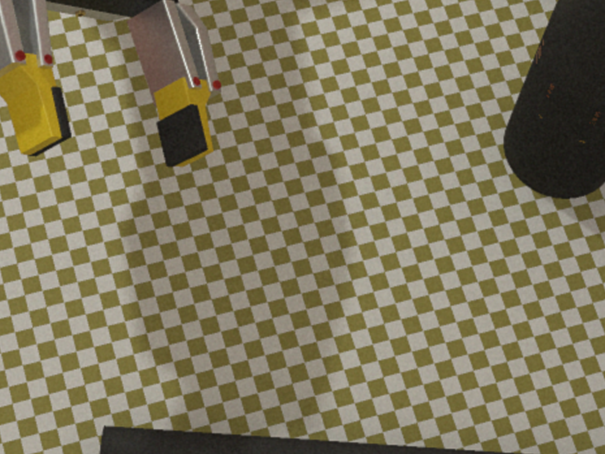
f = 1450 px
Prompt: Which object lies further away from the lens, the surface at [190, 1] or the surface at [171, 103]?
Response: the surface at [190, 1]

Prompt: Would you say the bottle seen at [596, 73] sits under 400mm away from the camera?
Response: no

Prompt: Quick sanity check: the surface at [142, 346] more than 450mm out from the camera?
Response: yes

Prompt: What's the distance between the bottle seen at [596, 73] and the surface at [171, 103]?
Response: 201mm

